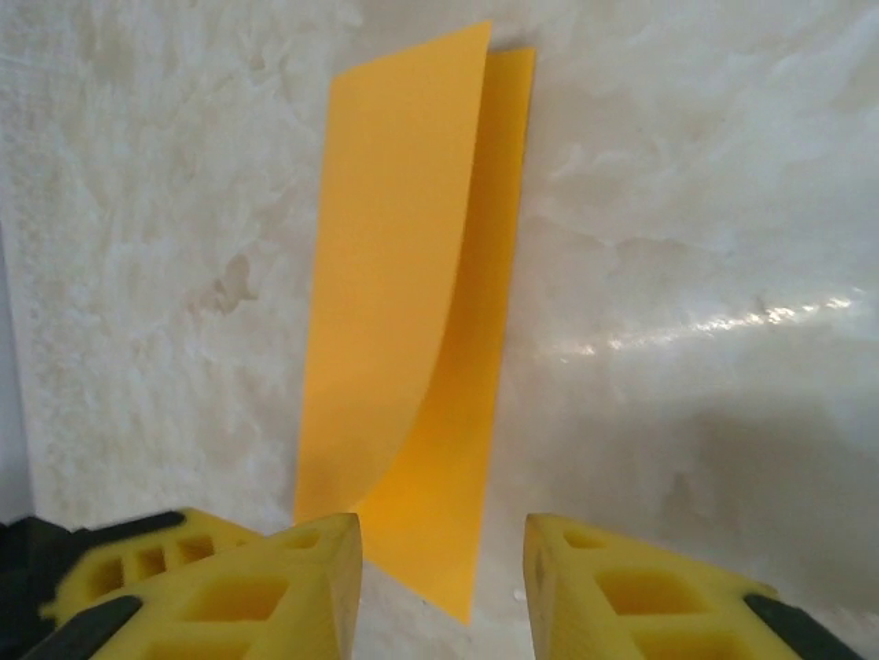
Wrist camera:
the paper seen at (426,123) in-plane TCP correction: Left 0.005 m / up 0.058 m
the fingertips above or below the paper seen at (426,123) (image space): Below
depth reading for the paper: 0.180 m
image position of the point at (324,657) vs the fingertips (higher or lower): Lower
